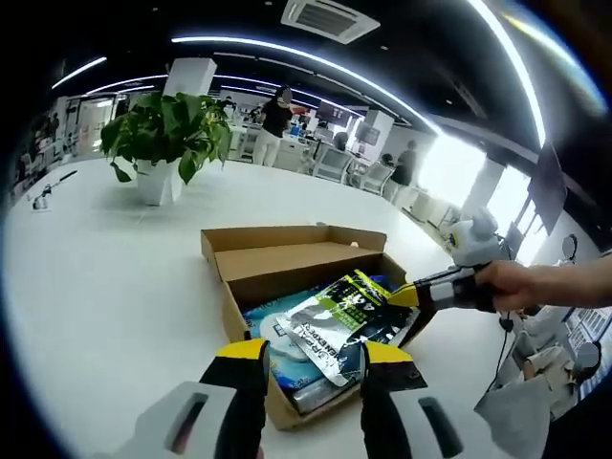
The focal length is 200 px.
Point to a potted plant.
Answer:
(167, 134)

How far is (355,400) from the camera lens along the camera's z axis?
205 millimetres

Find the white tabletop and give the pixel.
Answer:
[115, 277]

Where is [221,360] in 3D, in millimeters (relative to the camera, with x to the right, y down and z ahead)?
(-40, 48, 70)

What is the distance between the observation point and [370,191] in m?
3.07

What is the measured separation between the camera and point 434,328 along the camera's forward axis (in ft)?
1.21

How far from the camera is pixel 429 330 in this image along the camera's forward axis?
35.9 cm

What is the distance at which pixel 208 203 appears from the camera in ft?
1.59

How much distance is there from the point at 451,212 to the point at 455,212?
0.10 metres

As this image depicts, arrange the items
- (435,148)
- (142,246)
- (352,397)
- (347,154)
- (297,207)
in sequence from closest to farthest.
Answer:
1. (352,397)
2. (142,246)
3. (297,207)
4. (347,154)
5. (435,148)

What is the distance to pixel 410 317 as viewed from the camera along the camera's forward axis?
0.860ft

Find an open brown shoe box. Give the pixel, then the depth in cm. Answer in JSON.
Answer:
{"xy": [250, 277], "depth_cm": 21.0}

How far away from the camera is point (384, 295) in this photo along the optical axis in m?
0.29

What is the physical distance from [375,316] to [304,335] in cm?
10.0

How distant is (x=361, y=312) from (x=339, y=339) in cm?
5.5

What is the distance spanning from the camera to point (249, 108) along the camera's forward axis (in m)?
4.87

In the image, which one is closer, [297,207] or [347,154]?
[297,207]

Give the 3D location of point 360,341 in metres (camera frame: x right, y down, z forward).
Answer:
(0.055, 0.113, 0.221)

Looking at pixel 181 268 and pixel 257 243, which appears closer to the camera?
pixel 181 268

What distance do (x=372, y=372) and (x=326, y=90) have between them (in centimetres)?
648.4
